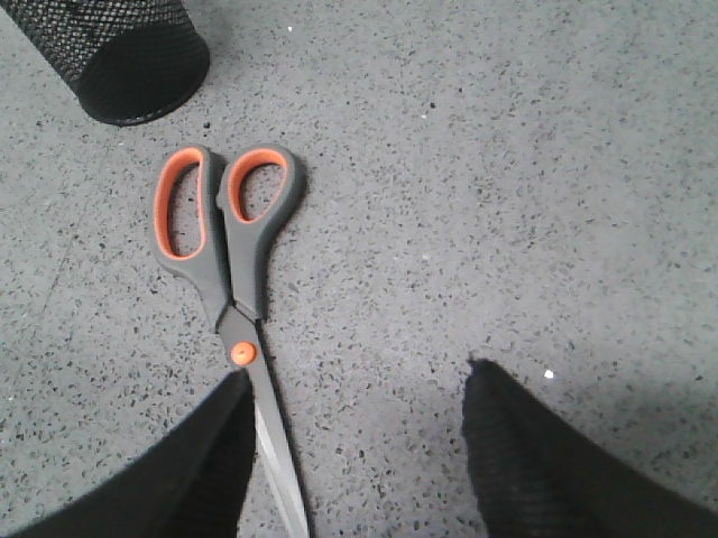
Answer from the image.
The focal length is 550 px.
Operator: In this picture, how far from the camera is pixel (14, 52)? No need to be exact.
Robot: 376 mm
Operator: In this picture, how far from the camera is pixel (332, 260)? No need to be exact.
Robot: 257 mm
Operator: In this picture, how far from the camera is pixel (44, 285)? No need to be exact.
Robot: 278 mm
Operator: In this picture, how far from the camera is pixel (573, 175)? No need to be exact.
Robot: 256 mm
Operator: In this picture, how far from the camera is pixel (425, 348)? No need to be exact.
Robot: 230 mm
